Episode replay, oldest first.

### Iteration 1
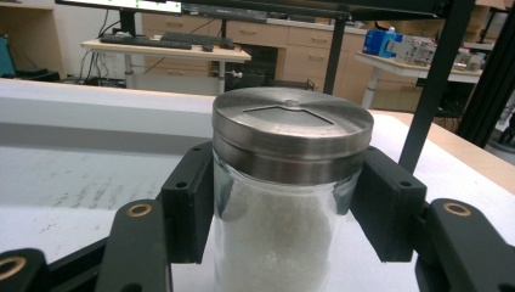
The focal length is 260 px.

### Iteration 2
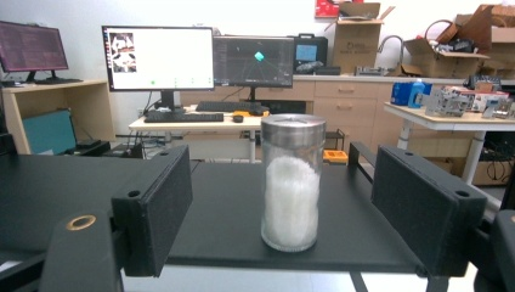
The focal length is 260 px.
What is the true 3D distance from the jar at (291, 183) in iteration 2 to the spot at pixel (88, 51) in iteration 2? 12.5 ft
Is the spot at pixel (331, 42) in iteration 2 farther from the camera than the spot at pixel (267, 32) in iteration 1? Yes
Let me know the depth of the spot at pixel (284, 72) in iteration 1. 8.3 ft
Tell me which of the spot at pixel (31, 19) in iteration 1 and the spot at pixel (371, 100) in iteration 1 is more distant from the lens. The spot at pixel (31, 19) in iteration 1
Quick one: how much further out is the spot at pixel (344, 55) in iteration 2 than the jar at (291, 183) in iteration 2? 7.9 ft
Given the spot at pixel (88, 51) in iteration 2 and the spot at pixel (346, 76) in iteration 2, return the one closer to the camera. The spot at pixel (346, 76) in iteration 2
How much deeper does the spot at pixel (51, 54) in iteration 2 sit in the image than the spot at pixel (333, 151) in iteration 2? 1.7 ft
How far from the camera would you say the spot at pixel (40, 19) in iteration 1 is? 8.9 ft
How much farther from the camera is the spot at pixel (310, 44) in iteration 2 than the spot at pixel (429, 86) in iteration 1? 8.0 ft
